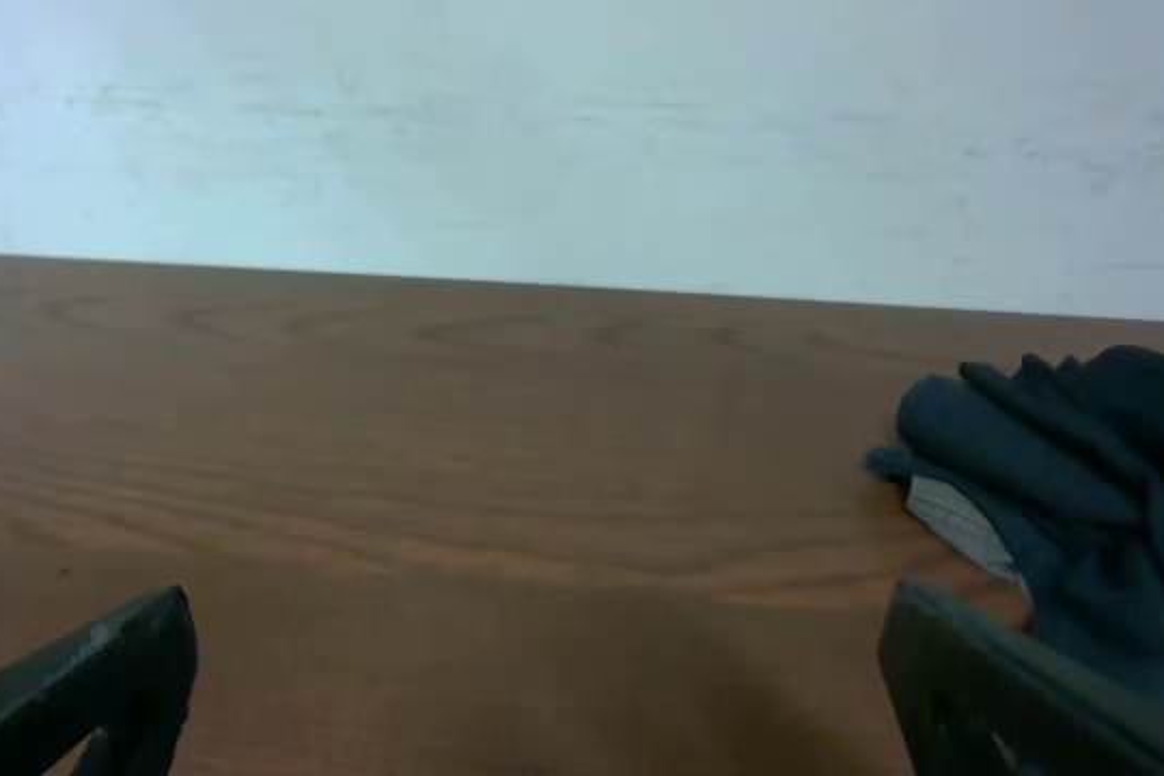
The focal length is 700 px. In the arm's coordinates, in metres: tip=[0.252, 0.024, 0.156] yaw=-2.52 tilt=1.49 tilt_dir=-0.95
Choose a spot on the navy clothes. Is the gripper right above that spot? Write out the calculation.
Navy clothes: pixel (1078, 486)
Going straight down, the gripper lands: below the picture
Offset right in the picture ≈ 0.247 m
Offset up in the picture ≈ 0.190 m
Picture right, in the arm's axes = (cos(yaw), sin(yaw)) = (cos(-2.52), sin(-2.52)) = (-0.813, -0.582)
Picture up, in the arm's axes = (-sin(yaw), cos(yaw)) = (0.582, -0.813)
Move = offset right × picture right + offset up × picture up = 0.247 × (-0.813, -0.582) + 0.190 × (0.582, -0.813) = (-0.090, -0.298) m
Target = tip + move = (0.252, 0.024) + (-0.090, -0.298) = (0.162, -0.274) m
Distance to move = √((-0.090)² + (-0.298)²) = 0.311 m
Lined up (within 0.02 m)? 0.311 ≥ 0.02, so no
